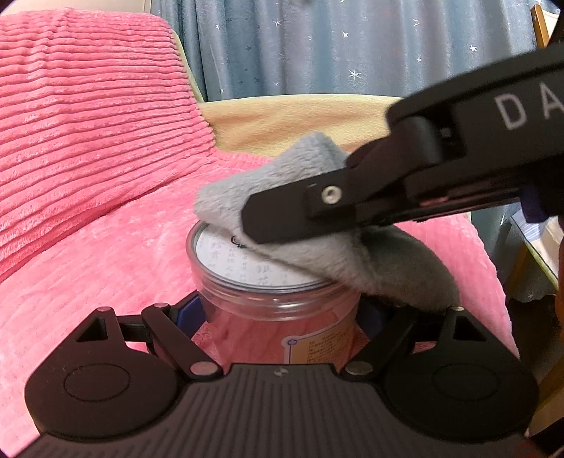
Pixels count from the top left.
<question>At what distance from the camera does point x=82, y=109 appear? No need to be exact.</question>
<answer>Approx. 28 centimetres</answer>
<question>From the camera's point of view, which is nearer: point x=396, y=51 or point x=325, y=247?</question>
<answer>Point x=325, y=247</answer>
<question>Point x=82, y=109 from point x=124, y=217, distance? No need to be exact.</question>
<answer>Approx. 19 centimetres</answer>
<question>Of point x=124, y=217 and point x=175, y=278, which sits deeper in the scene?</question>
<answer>Point x=124, y=217</answer>
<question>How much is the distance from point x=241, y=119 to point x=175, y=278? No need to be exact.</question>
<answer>Approx. 43 centimetres</answer>
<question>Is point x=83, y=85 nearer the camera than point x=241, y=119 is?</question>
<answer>Yes</answer>
